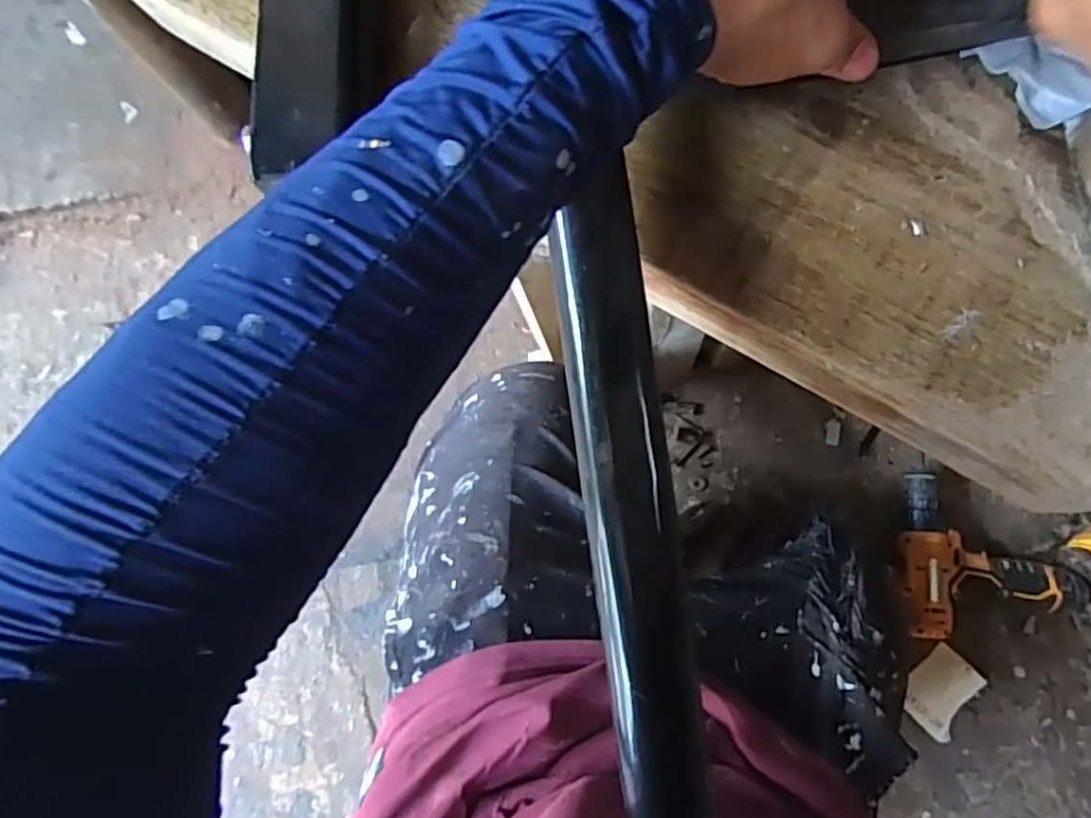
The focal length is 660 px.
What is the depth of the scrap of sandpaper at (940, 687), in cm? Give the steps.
Edge pixels: (969, 663), (916, 723)
Physical span ≈ 9.0 cm
Span in the image = √((969 − 916)² + (723 − 663)²) = 80 px
Distance from the camera = focal length × physical span / span in the image = 660 × 9.0 / 80 = 74.2 cm
